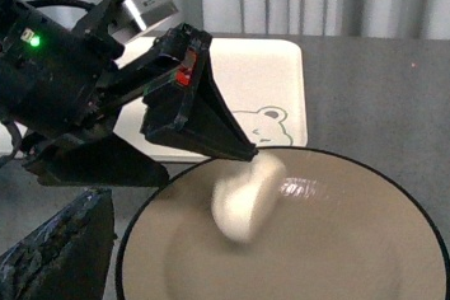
[INFO] end effector to the plate near column 334, row 299 axial: 150 mm
[INFO] pre-approach TCP alignment for the plate near column 334, row 299: 38 mm right; 225 mm down
